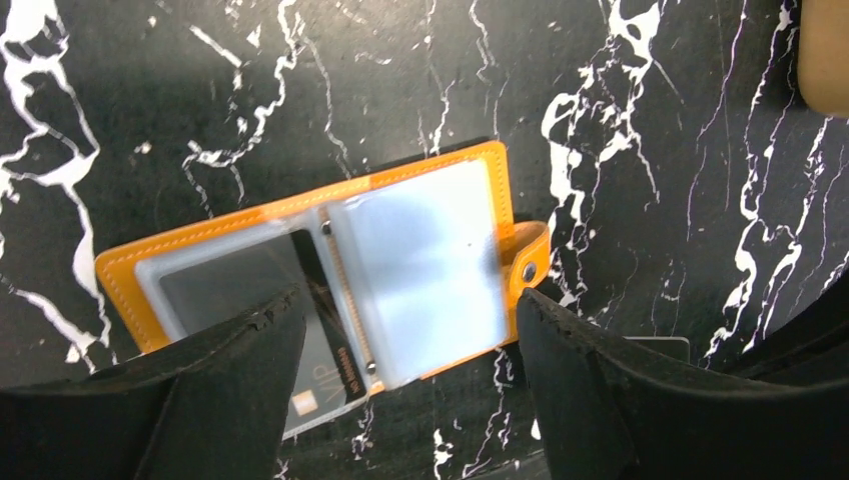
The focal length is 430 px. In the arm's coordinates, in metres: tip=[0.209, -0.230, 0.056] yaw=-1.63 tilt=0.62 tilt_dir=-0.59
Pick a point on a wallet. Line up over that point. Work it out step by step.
Wallet: at (401, 249)
Going straight down, the gripper lands at: (384, 262)
Offset right in the image ~ 0.007 m
Offset up in the image ~ 0.004 m
Image right, in the arm's axes = (cos(yaw), sin(yaw)) = (cos(-1.63), sin(-1.63)) = (-0.059, -0.998)
Image up, in the arm's axes = (-sin(yaw), cos(yaw)) = (0.998, -0.059)
Move = offset right * image right + offset up * image up = 0.007 * (-0.059, -0.998) + 0.004 * (0.998, -0.059) = (0.004, -0.007) m
Target = tip + move = (0.209, -0.230) + (0.004, -0.007) = (0.213, -0.237) m
Distance to move = sqrt(0.004**2 + (-0.007)**2) = 0.008 m
Lined up before the move (within 0.02 m)? 0.008 < 0.02, so yes
